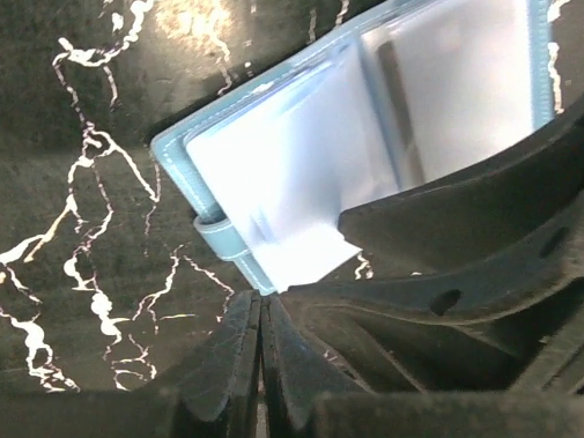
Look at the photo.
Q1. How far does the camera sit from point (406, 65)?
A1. 7.8 in from the camera.

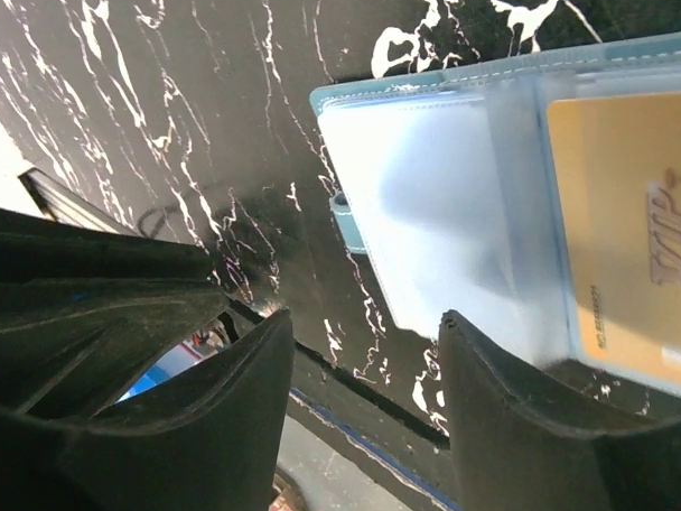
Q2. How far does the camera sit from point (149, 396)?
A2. 3.3 in from the camera.

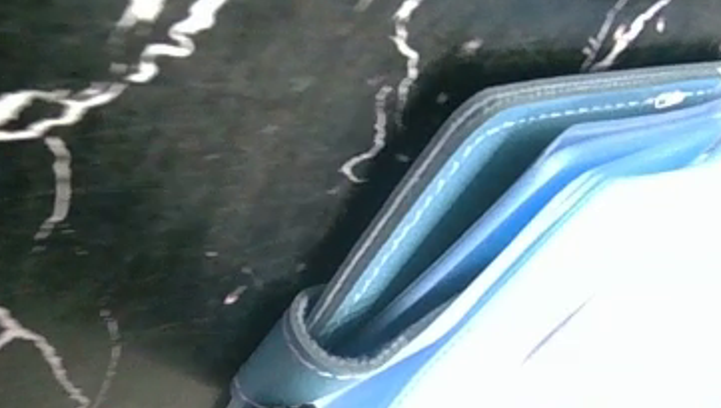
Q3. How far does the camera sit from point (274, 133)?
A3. 3.6 in from the camera.

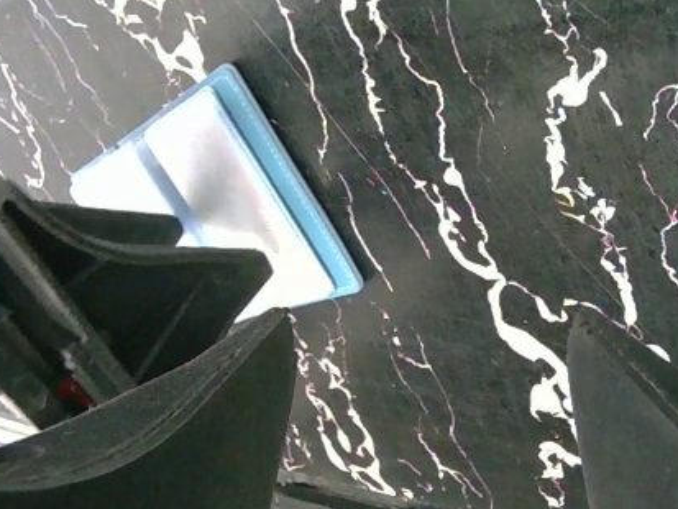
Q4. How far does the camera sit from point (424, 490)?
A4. 14.1 in from the camera.

